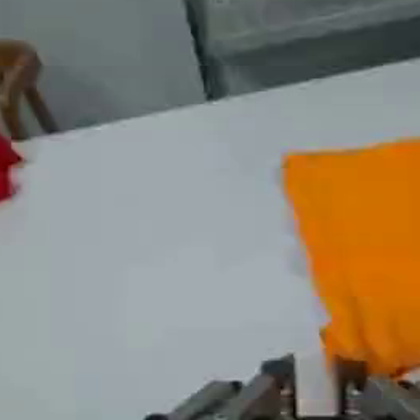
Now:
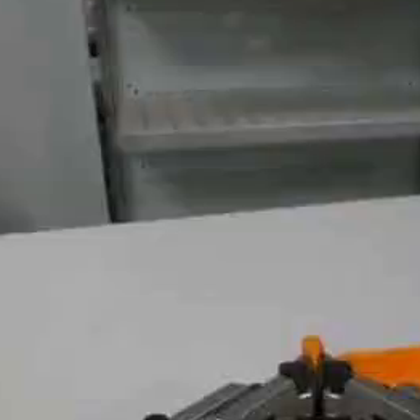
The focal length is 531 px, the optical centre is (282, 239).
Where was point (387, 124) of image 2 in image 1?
out of view
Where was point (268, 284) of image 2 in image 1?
[321, 122]
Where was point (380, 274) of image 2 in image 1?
[401, 108]
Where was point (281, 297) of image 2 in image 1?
[329, 128]
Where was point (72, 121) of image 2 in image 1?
[169, 37]
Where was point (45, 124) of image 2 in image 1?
[147, 44]
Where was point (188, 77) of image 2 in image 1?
out of view
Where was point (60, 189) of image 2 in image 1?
[167, 101]
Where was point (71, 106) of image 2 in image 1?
[166, 24]
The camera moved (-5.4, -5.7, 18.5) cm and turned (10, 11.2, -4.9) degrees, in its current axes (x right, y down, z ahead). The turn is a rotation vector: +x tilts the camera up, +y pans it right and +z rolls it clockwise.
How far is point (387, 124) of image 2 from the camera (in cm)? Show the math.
Same point in image 1: out of view, so can't triangulate
Depth by eye: about 118.8 cm
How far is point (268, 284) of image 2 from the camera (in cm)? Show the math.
Same point in image 1: (321, 122)
Lens distortion: small
With the camera's turn undone = (321, 122) rotated by (-10, -11.2, 4.9) degrees = (223, 216)
Disparity in y = 216 - 284 = -68 px
Pixels from centre = 216 - 239 = -23 px
Depth = (focal length * move down - pixels from centre * move ahead) / disparity = (531 * (-5.7) - (-23) * 18.5) / (-68) = (-3026.7 - (-425.5)) / (-68) = -2601.2 / (-68) = 38.3 cm
